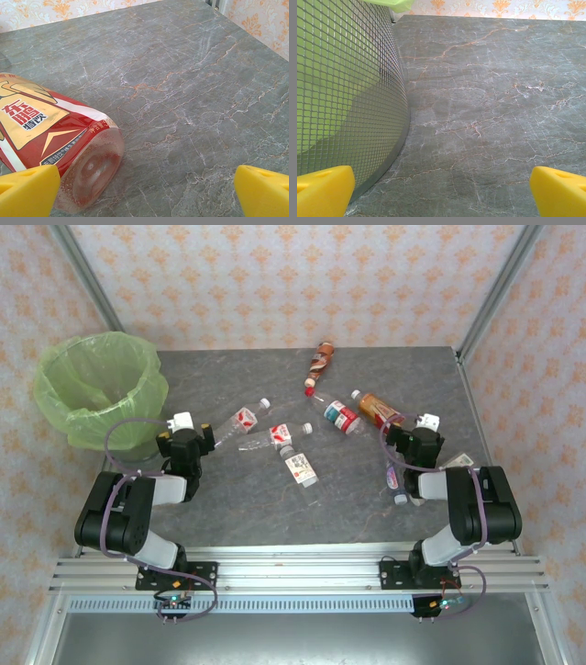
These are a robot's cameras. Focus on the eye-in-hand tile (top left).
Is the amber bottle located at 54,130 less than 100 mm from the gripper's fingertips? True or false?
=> true
